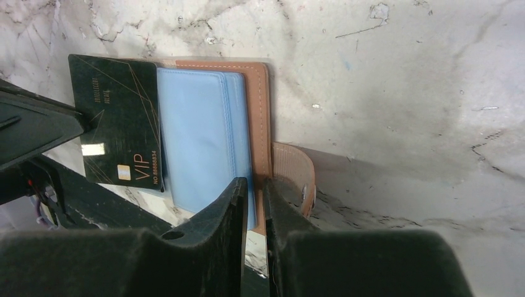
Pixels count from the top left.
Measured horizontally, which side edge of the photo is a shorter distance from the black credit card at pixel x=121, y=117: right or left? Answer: left
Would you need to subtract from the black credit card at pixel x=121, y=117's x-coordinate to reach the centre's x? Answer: no
